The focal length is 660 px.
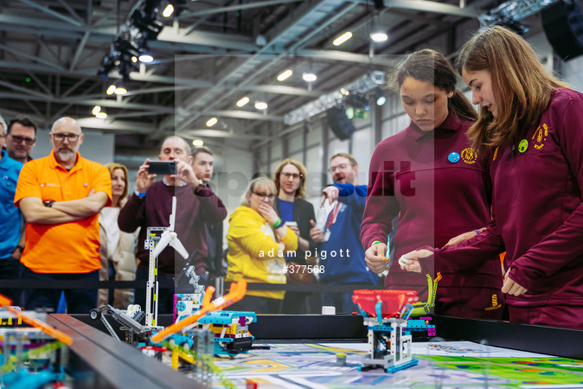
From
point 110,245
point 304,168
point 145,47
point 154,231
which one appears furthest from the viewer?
point 145,47

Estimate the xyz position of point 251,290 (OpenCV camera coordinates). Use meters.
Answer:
(-0.16, 0.39, 2.70)

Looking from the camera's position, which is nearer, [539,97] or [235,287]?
[235,287]

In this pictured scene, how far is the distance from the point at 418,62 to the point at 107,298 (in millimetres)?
2958

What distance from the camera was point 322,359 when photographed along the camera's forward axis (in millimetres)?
1459

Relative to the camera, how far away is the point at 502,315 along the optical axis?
7.30 ft

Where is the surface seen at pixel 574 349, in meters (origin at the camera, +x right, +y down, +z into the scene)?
(0.62, 0.34, 1.45)

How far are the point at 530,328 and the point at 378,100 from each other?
1755mm

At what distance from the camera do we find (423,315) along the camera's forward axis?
2.06m

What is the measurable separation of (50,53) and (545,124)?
10.2 meters

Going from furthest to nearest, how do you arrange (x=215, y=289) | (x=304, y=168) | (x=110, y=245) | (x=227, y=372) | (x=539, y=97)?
(x=110, y=245)
(x=304, y=168)
(x=215, y=289)
(x=539, y=97)
(x=227, y=372)

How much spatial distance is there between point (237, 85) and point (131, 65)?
523cm

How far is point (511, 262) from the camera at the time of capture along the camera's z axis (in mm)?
1829

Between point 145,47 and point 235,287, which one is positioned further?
point 145,47

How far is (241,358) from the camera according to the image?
146 centimetres

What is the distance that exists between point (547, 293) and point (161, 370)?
122 cm

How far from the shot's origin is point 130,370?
0.83 m

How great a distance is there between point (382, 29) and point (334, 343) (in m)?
8.98

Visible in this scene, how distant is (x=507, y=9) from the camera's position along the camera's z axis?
733cm

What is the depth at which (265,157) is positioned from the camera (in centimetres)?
294

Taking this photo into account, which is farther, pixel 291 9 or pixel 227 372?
pixel 291 9

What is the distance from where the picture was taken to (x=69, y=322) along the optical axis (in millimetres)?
1552

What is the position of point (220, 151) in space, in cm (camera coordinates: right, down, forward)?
(-32, -19, 294)
